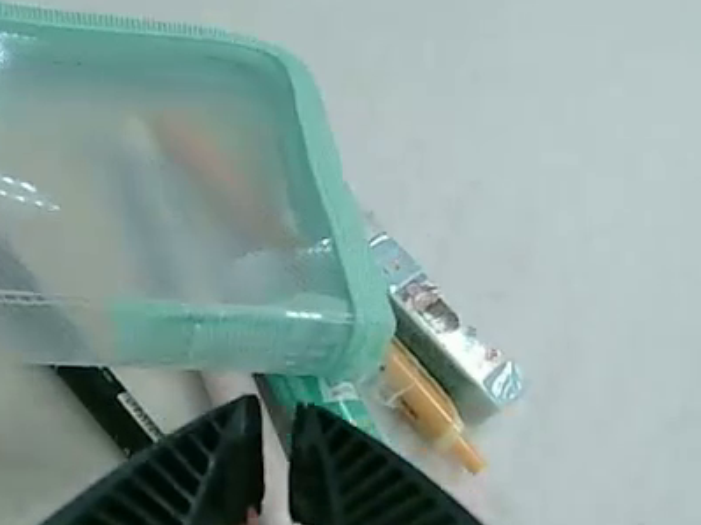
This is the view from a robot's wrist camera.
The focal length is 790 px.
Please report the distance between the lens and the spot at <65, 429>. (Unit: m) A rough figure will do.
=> 0.19 m
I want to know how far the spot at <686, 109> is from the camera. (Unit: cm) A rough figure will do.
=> 29 cm
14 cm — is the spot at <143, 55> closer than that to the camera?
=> nope
